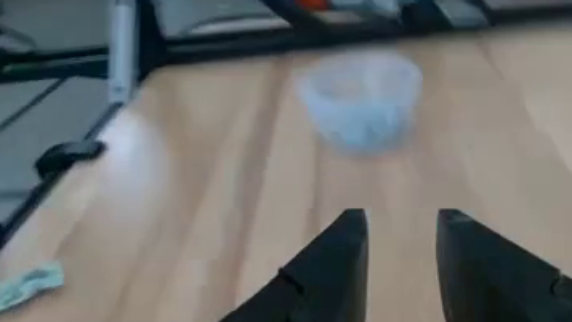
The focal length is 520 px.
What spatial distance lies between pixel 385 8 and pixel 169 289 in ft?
1.55

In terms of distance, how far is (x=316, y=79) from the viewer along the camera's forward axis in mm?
472

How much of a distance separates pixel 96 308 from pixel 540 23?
0.62m

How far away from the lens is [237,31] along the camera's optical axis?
73.7 centimetres

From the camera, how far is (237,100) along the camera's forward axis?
1.886ft

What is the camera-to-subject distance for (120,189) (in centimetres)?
44.7

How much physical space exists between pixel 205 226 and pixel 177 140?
152 millimetres

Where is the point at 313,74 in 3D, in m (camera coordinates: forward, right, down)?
(0.472, 0.026, -0.079)

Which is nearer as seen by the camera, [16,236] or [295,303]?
[295,303]

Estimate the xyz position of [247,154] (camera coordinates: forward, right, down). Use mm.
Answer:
(467, -32, -6)

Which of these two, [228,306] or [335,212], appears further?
[335,212]

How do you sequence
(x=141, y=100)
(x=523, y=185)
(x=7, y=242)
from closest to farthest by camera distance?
(x=523, y=185), (x=7, y=242), (x=141, y=100)

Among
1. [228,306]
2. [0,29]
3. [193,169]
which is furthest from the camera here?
[0,29]

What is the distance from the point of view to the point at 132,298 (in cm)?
33.2

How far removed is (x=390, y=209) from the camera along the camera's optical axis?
364 mm

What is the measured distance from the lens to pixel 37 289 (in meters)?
0.35

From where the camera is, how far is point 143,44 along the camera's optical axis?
0.69 m

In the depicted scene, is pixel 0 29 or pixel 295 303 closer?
pixel 295 303

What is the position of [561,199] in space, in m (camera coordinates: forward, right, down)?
(0.339, 0.191, 0.027)

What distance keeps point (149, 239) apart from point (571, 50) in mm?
493

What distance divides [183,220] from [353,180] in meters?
0.13

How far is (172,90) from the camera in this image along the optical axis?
2.061 feet

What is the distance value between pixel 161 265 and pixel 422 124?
25.4cm
